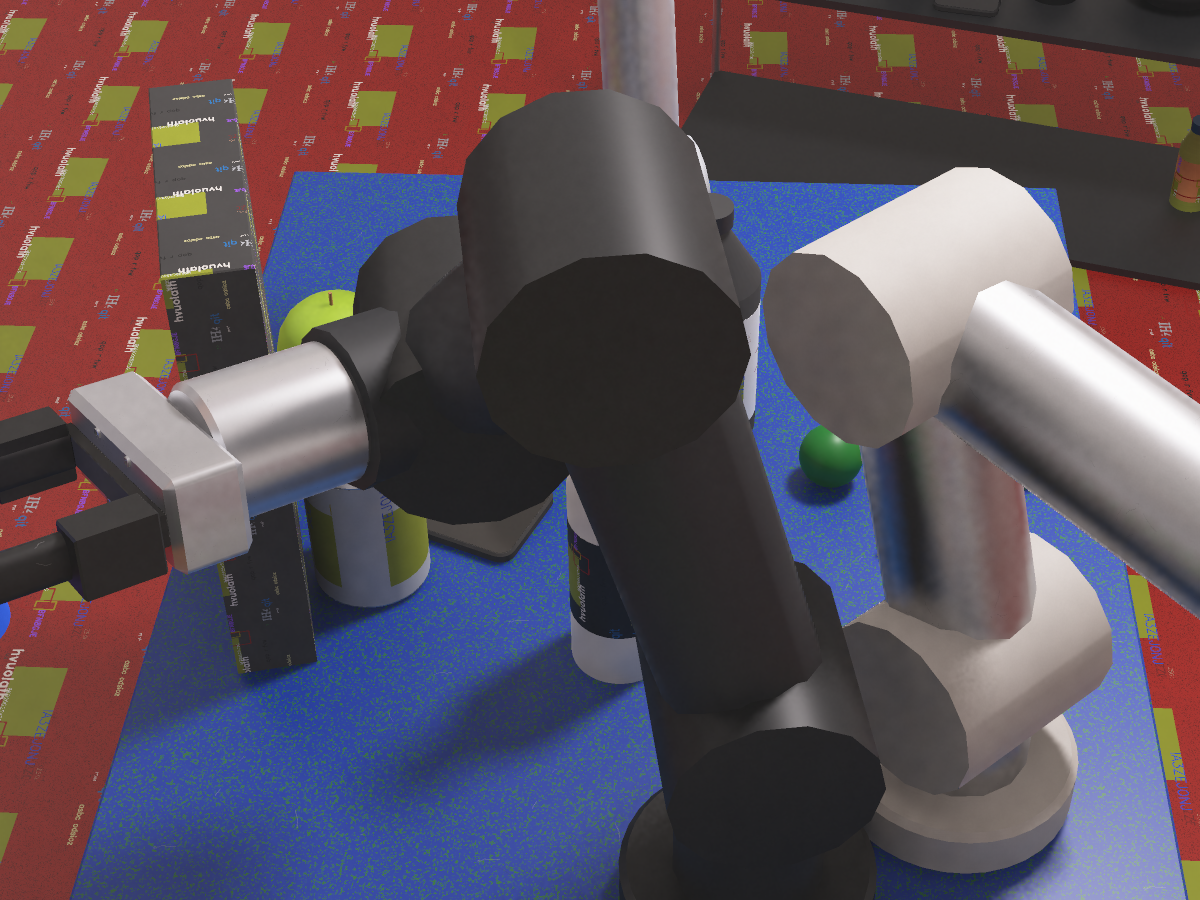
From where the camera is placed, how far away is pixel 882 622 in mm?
1059

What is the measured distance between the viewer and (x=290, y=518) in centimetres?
116.5

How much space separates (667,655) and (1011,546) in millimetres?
213

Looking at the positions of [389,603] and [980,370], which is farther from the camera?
[389,603]

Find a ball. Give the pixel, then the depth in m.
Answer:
(829, 458), 1.330 m

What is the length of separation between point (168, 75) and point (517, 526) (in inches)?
71.24

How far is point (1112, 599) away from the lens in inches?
50.29

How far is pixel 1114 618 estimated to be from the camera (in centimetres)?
126.5

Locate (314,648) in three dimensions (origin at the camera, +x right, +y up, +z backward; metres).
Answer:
(-0.175, -0.121, -1.239)

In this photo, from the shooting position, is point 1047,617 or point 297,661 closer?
point 1047,617

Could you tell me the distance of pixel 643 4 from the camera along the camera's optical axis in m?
1.287

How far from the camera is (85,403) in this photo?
0.934 metres

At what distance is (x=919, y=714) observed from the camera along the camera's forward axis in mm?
1061

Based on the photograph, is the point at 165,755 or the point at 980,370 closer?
the point at 980,370

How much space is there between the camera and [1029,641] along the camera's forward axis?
3.470 ft

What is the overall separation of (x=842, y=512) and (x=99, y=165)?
5.603 ft

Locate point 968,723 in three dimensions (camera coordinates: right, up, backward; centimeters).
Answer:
(18.8, -14.0, -103.4)

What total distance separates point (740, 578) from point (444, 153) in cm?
195.6
